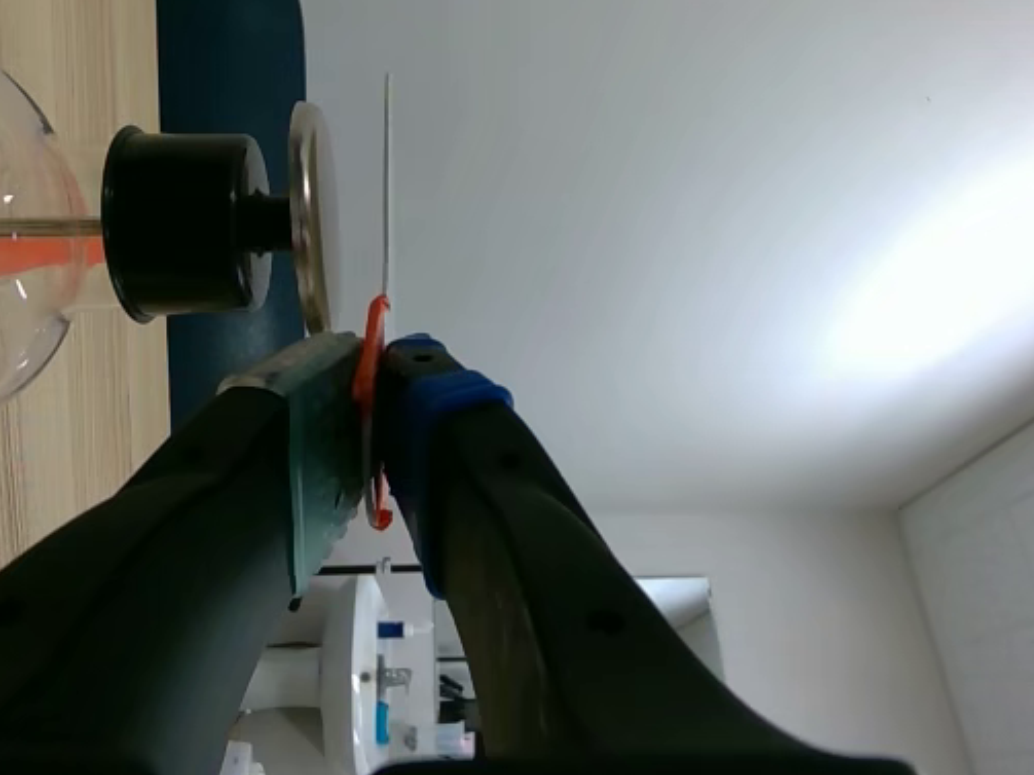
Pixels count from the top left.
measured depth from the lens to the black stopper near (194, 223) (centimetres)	14.5
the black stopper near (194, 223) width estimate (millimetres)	34
